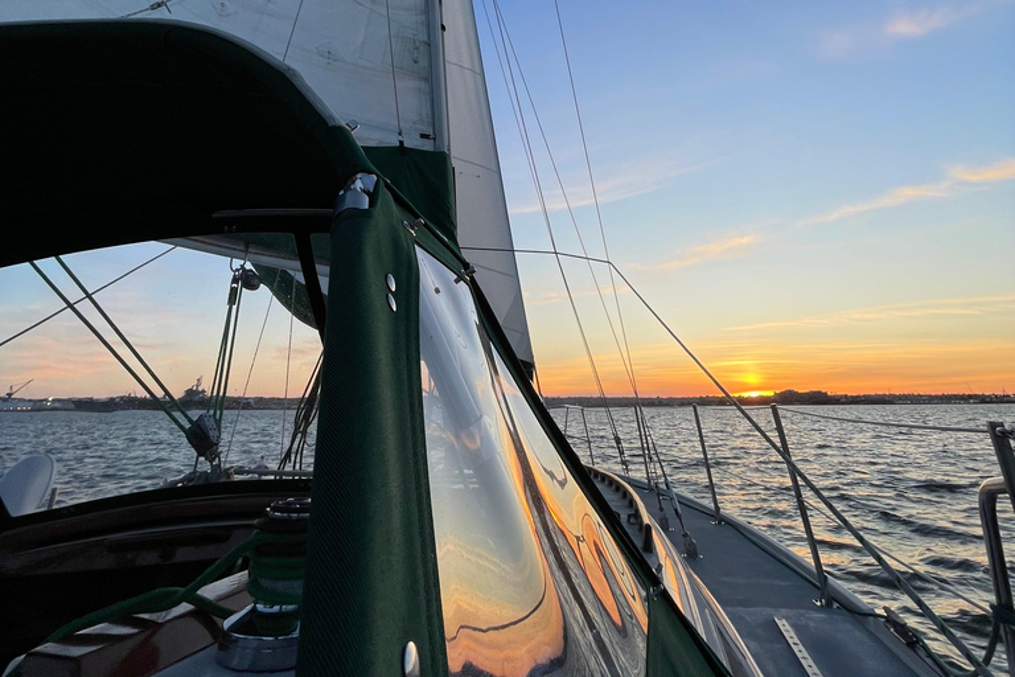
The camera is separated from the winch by 749 millimeters.
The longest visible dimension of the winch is 190 millimeters.
